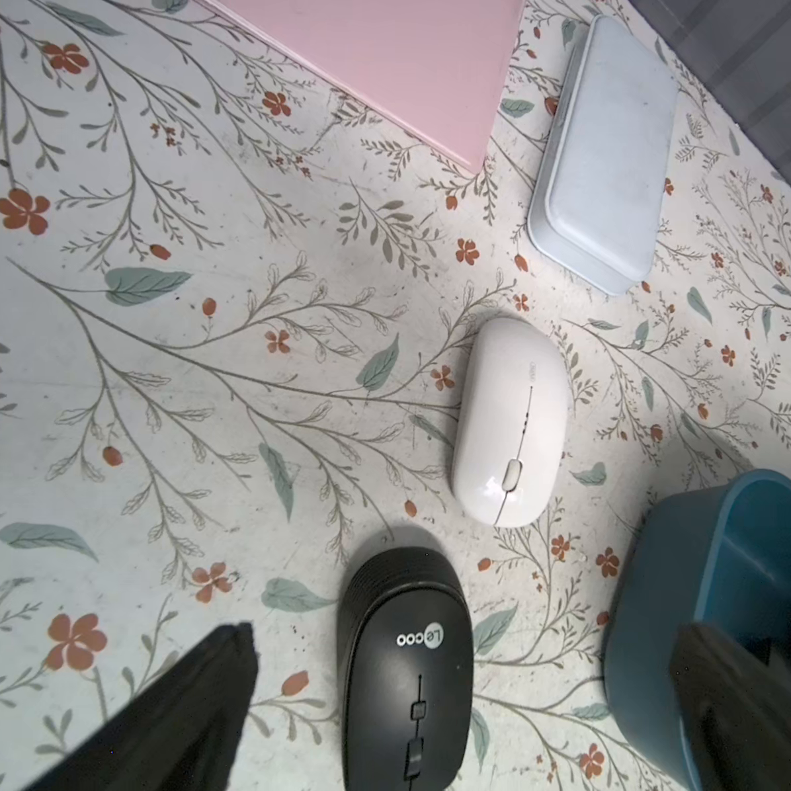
What's the biggest dimension of the white mouse near (513, 420)? Report lengths in centimetres.
=> Somewhere around 10.5 cm.
What does the white mouse near (513, 420) measure across? Report lengths in centimetres.
=> The white mouse near (513, 420): about 5.8 cm.
Any idea how far the dark teal storage box near (743, 555) is from the pink folder near (416, 56)? Report lengths in centimetres.
=> Close to 38.5 cm.
how far between the black mouse near (403, 643) and the white mouse near (513, 420)
Report lengths in centimetres.
=> roughly 10.8 cm
I'm trying to figure out if the pink folder near (416, 56) or the white mouse near (513, 420) is closer to the camera. Which?
=> That's the white mouse.
